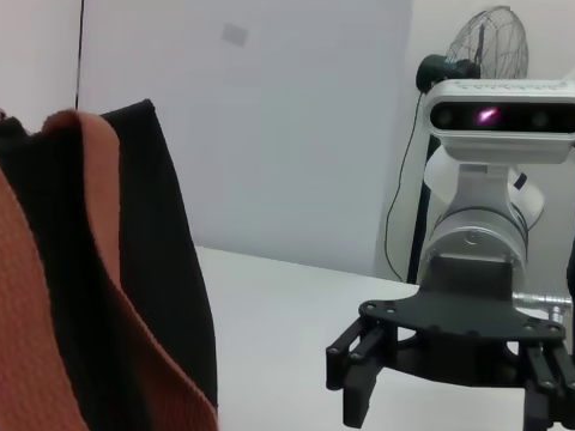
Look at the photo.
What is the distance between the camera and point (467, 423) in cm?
approx. 53.7 cm
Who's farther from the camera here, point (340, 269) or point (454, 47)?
point (454, 47)
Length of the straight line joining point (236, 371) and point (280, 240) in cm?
approx. 34.7 cm
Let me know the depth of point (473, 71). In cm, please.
approx. 264.7 cm
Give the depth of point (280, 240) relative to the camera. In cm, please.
approx. 90.9 cm
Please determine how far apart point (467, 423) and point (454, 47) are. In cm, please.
approx. 228.1 cm
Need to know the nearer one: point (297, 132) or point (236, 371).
point (236, 371)
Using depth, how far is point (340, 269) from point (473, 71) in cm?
approx. 192.8 cm
